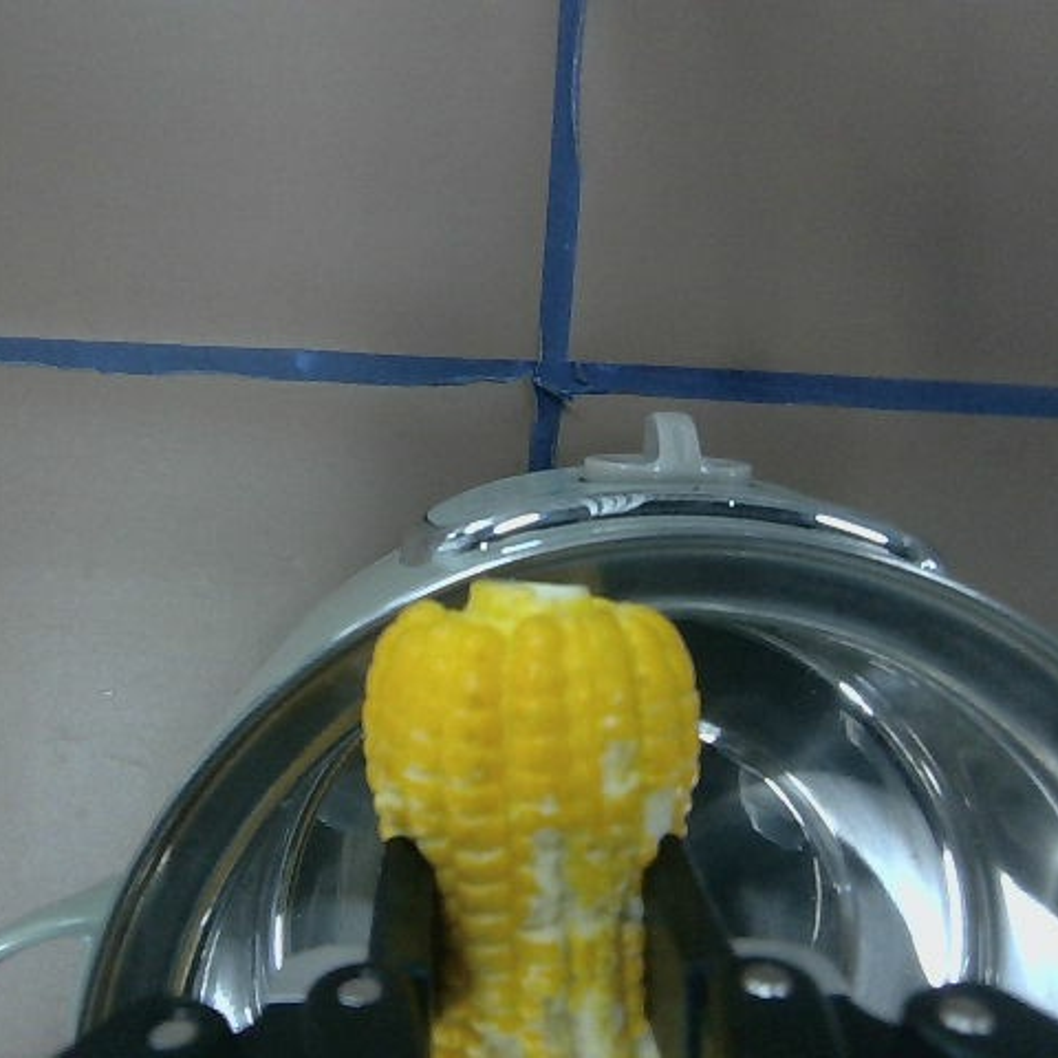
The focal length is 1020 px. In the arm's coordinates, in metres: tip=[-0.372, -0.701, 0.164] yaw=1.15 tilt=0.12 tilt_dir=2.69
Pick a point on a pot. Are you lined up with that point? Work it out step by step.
Pot: at (666, 519)
Spot straight below the gripper: (530, 899)
Offset right in the picture ≈ 0.029 m
Offset up in the picture ≈ 0.059 m
Picture right, in the arm's axes = (cos(yaw), sin(yaw)) = (cos(1.15), sin(1.15)) = (0.408, 0.913)
Picture up, in the arm's axes = (-sin(yaw), cos(yaw)) = (-0.913, 0.408)
Move = offset right × picture right + offset up × picture up = 0.029 × (0.408, 0.913) + 0.059 × (-0.913, 0.408) = (-0.042, 0.051) m
New position = tip + move = (-0.372, -0.701) + (-0.042, 0.051) = (-0.414, -0.650) m
Distance to move = √((-0.042)² + 0.051²) = 0.066 m
Lined up (within 0.02 m)? 0.066 ≥ 0.02, so no
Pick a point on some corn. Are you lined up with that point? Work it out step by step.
Corn: at (534, 730)
Spot straight below the gripper: (530, 899)
Offset right in the picture ≈ 0.000 m
Offset up in the picture ≈ 0.029 m
Picture right, in the arm's axes = (cos(yaw), sin(yaw)) = (cos(1.15), sin(1.15)) = (0.408, 0.913)
Picture up, in the arm's axes = (-sin(yaw), cos(yaw)) = (-0.913, 0.408)
Move = offset right × picture right + offset up × picture up = 0.000 × (0.408, 0.913) + 0.029 × (-0.913, 0.408) = (-0.026, 0.012) m
New position = tip + move = (-0.372, -0.701) + (-0.026, 0.012) = (-0.398, -0.689) m
Distance to move = √((-0.026)² + 0.012²) = 0.029 m
Lined up (within 0.02 m)? 0.029 ≥ 0.02, so no
